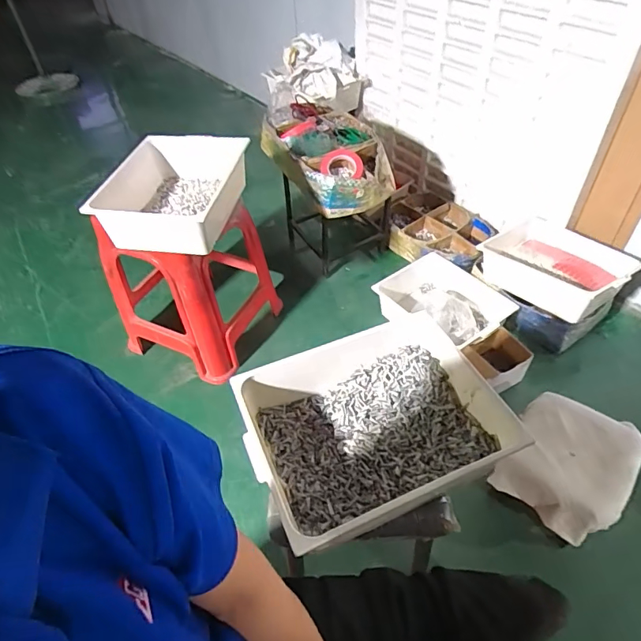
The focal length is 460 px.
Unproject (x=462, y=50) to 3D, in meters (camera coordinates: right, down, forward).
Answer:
(0.458, -0.872, 1.486)

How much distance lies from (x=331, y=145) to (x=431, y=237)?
543mm

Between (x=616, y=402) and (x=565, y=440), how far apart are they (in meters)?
0.424

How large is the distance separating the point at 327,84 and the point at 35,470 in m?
1.875

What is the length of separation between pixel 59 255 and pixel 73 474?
1.930 m

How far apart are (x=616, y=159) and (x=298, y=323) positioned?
1.080m

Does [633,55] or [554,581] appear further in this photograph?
[633,55]

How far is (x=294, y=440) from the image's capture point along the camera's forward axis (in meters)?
0.747

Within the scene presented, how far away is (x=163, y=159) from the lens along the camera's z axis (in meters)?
1.248

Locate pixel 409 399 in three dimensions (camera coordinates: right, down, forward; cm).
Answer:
(15.0, 13.4, 77.4)

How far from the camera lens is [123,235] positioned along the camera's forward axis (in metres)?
1.042

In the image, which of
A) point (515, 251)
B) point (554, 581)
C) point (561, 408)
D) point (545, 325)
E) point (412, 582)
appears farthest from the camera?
point (515, 251)

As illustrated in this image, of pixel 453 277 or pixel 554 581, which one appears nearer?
pixel 554 581

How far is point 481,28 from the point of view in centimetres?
140.1

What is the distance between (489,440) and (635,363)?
0.949 m

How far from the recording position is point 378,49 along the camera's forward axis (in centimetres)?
179.6

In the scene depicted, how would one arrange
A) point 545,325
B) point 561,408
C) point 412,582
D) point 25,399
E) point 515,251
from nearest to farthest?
point 25,399, point 412,582, point 561,408, point 545,325, point 515,251

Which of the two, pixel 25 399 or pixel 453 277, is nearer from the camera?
pixel 25 399

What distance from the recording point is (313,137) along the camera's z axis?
1.349 m

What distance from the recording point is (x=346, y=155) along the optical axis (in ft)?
4.397

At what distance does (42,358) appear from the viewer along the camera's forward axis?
0.795 feet

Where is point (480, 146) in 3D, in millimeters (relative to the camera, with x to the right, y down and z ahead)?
(597, -650, 1717)

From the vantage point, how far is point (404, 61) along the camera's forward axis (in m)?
1.628
